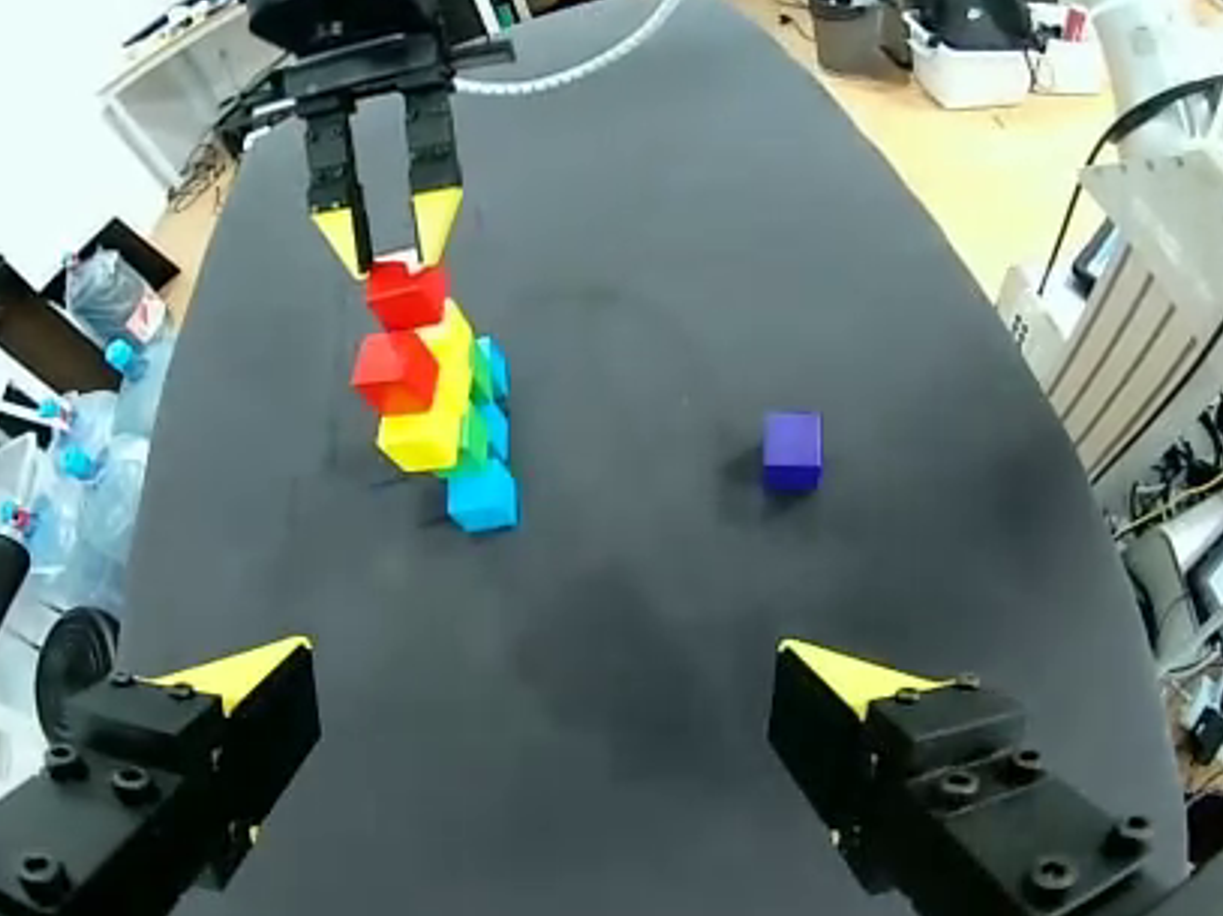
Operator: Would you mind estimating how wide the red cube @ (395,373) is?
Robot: approximately 1.6 inches
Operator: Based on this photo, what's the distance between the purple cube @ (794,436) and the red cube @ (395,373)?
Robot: approximately 7.9 inches
